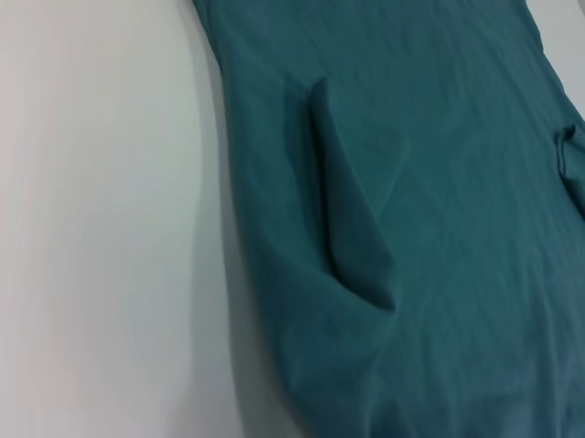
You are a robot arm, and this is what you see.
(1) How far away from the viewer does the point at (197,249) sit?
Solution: Roughly 202 mm.
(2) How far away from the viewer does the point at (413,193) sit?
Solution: Roughly 313 mm.
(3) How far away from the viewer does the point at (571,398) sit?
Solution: Roughly 337 mm.
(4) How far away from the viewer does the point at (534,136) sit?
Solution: Roughly 489 mm.
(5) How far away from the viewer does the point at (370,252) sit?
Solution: Roughly 232 mm.
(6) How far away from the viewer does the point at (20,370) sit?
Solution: Roughly 147 mm.
